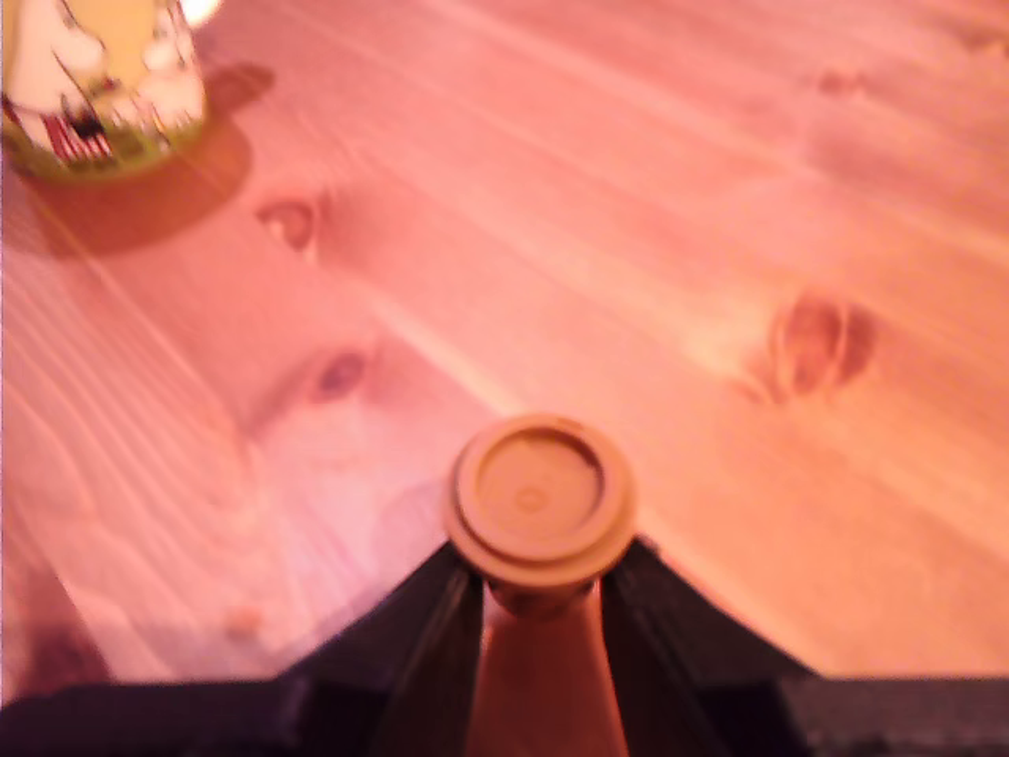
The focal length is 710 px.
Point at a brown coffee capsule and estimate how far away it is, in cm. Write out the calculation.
Location: (541, 503)
Opposite edges: (470, 563), (614, 448)
Size in the image = √((614 − 470)² + (563 − 448)²) = 184 px
Real size ≈ 2.7 cm
Depth = focal length × real size ÷ size in the image = 710 × 2.7 ÷ 184 = 10.4 cm
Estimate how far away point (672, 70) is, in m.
0.270
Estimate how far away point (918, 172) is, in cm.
22.0
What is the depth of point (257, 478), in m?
0.159
